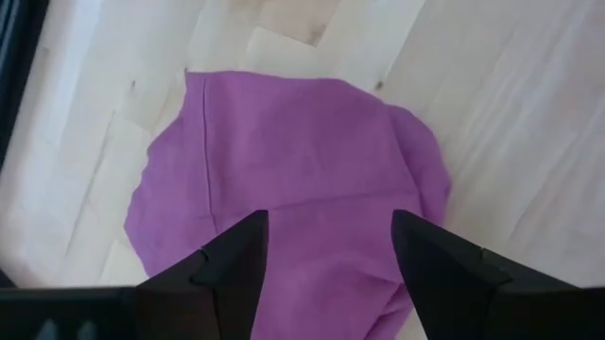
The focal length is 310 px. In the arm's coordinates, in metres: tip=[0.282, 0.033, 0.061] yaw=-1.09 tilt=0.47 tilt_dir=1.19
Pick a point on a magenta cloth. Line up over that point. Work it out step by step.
Magenta cloth: pixel (283, 179)
Where the gripper would land: (355, 210)
Offset right in the picture ≈ -0.038 m
Offset up in the picture ≈ 0.015 m
Picture right, in the arm's axes = (cos(yaw), sin(yaw)) = (cos(-1.09), sin(-1.09)) = (0.462, -0.887)
Picture up, in the arm's axes = (-sin(yaw), cos(yaw)) = (0.887, 0.462)
Move = offset right × picture right + offset up × picture up = -0.038 × (0.462, -0.887) + 0.015 × (0.887, 0.462) = (-0.004, 0.041) m
Goal = tip + move = (0.282, 0.033) + (-0.004, 0.041) = (0.278, 0.074) m
Length of the move = √((-0.004)² + 0.041²) = 0.041 m
Lined up before moving (within 0.02 m)? 0.041 ≥ 0.02, so no
